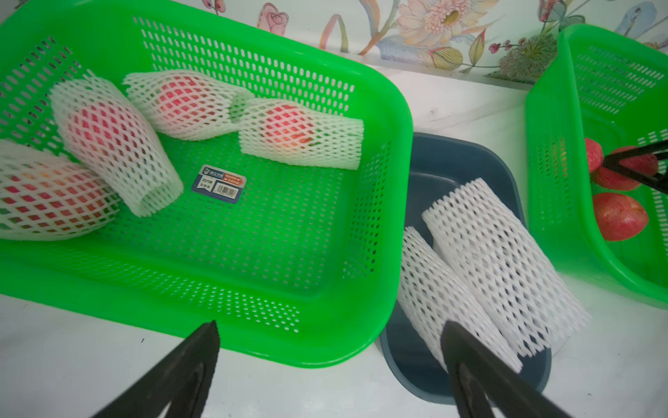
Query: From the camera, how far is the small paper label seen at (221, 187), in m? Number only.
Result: 0.273
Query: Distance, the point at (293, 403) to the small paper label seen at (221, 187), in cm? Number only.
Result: 22.2
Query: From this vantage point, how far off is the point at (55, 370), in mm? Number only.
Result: 203
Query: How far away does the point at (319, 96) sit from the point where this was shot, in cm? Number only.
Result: 27.4
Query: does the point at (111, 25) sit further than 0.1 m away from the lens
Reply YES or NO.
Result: YES
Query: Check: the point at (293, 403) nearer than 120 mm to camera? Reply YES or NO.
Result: NO
